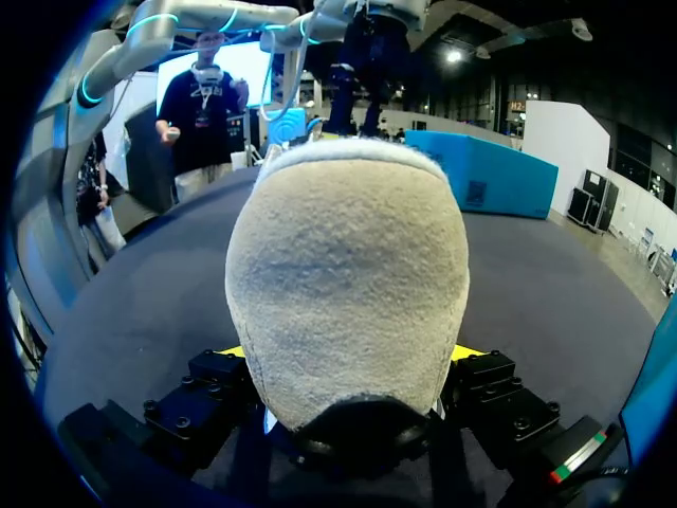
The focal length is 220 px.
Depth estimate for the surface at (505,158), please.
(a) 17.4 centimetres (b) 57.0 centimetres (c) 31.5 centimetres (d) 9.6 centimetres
(c) 31.5 centimetres
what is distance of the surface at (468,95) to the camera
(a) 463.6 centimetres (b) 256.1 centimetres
(a) 463.6 centimetres
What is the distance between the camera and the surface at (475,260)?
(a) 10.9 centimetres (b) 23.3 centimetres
(b) 23.3 centimetres
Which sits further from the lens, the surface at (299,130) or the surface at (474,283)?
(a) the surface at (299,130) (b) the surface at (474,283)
(a) the surface at (299,130)
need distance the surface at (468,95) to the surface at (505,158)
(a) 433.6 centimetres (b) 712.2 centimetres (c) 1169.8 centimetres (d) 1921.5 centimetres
(b) 712.2 centimetres
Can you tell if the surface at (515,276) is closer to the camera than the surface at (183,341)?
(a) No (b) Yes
(a) No
